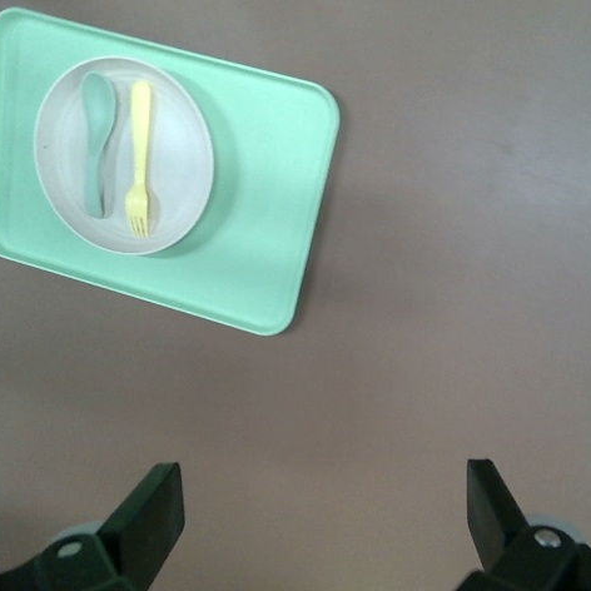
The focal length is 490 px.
Side to side, the width of the plate at (180, 145) is about 0.189 metres.
Seen from the camera, the fork at (142, 89) lies at a depth of 0.483 metres.
